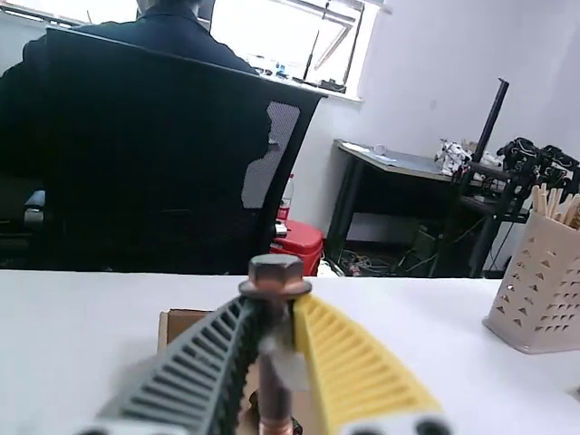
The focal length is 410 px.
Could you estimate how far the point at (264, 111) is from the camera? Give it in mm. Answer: 798 mm
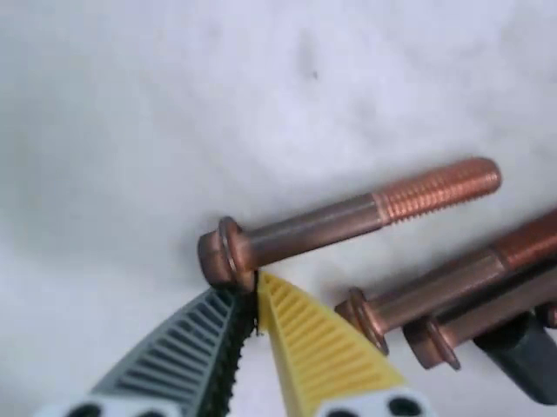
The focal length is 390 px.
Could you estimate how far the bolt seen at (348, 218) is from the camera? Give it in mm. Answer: 118 mm
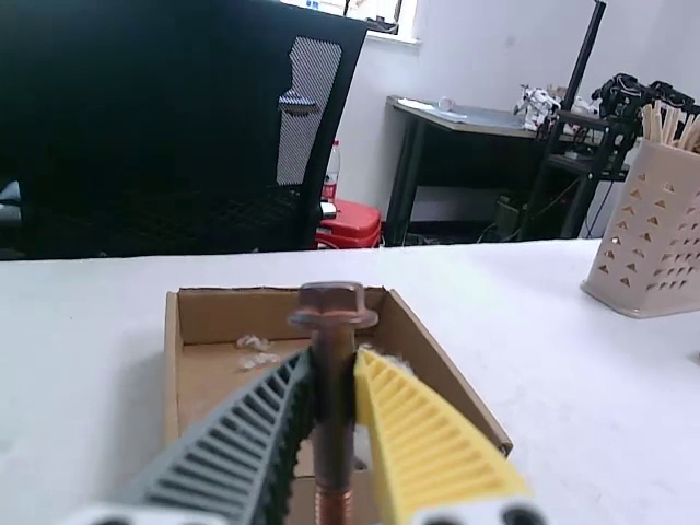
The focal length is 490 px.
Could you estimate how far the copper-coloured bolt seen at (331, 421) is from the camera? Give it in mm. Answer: 115 mm
